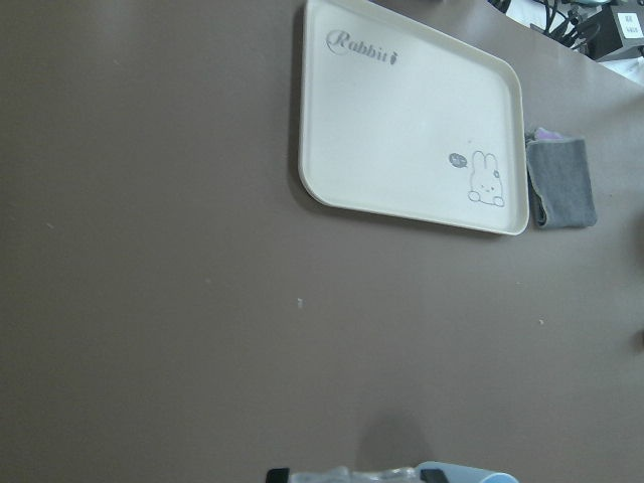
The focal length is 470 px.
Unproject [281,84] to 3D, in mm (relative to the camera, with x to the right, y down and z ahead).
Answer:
(-37, -143, 416)

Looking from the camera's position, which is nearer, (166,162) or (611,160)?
(166,162)

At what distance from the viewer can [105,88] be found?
0.339 m

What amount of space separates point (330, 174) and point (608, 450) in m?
0.503

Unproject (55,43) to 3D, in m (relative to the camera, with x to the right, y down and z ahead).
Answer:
(-0.187, -0.140, 0.326)

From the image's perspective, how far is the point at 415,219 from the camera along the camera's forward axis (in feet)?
1.514

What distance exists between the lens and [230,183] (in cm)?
37.8

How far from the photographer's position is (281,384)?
37.5 centimetres

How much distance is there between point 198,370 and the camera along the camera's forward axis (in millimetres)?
343

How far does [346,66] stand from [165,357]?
1.025 ft

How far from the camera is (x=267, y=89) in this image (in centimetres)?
40.9

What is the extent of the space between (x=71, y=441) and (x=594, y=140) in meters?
0.728

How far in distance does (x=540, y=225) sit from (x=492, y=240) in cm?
8.7

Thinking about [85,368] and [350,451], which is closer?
[85,368]

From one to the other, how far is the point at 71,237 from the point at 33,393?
101 millimetres

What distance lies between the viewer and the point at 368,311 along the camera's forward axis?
0.429 m

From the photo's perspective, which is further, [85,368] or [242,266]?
[242,266]

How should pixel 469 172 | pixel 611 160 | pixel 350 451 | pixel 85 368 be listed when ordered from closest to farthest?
pixel 85 368 → pixel 350 451 → pixel 469 172 → pixel 611 160

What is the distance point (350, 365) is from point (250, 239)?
0.465 feet

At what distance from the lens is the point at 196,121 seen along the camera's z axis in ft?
1.218

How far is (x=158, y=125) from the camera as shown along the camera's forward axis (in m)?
0.355

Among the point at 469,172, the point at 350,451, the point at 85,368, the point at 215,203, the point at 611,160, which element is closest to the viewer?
the point at 85,368

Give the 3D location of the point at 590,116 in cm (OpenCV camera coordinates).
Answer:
(39.2, -18.8, 68.4)
